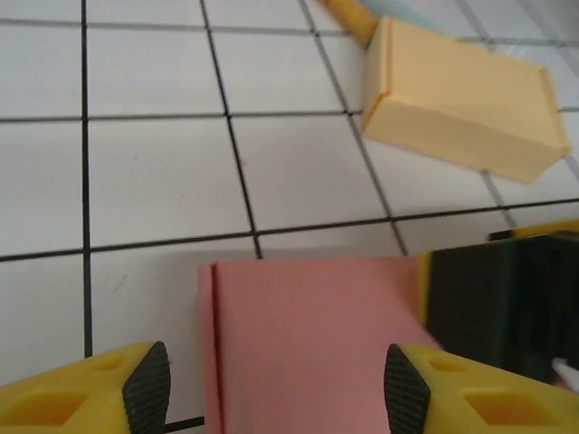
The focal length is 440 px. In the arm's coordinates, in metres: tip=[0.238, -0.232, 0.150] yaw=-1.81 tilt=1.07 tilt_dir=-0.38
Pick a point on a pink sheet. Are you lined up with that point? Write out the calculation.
Pink sheet: at (306, 356)
Where the gripper would land if it went straight down: (208, 430)
Gap right in the picture ≈ 0.032 m
Gap up in the picture ≈ 0.023 m
Picture right, in the arm's axes = (cos(yaw), sin(yaw)) = (cos(-1.81), sin(-1.81)) = (-0.237, -0.972)
Picture up, in the arm's axes = (-sin(yaw), cos(yaw)) = (0.972, -0.237)
Move = gap right × picture right + gap up × picture up = 0.032 × (-0.237, -0.972) + 0.023 × (0.972, -0.237) = (0.015, -0.037) m
Goal = tip + move = (0.238, -0.232) + (0.015, -0.037) = (0.253, -0.269) m
Distance to move = √(0.015² + (-0.037)²) = 0.040 m
Lined up (within 0.02 m)? 0.040 ≥ 0.02, so no
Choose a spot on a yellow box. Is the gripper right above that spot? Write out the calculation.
Yellow box: at (465, 104)
Where the gripper would land if it went straight down: (208, 430)
Gap right in the picture ≈ 0.170 m
Gap up in the picture ≈ 0.219 m
Picture right, in the arm's axes = (cos(yaw), sin(yaw)) = (cos(-1.81), sin(-1.81)) = (-0.237, -0.972)
Picture up, in the arm's axes = (-sin(yaw), cos(yaw)) = (0.972, -0.237)
Move = gap right × picture right + gap up × picture up = 0.170 × (-0.237, -0.972) + 0.219 × (0.972, -0.237) = (0.173, -0.217) m
Goal = tip + move = (0.238, -0.232) + (0.173, -0.217) = (0.411, -0.449) m
Distance to move = √(0.173² + (-0.217)²) = 0.278 m
Lined up (within 0.02 m)? 0.278 ≥ 0.02, so no
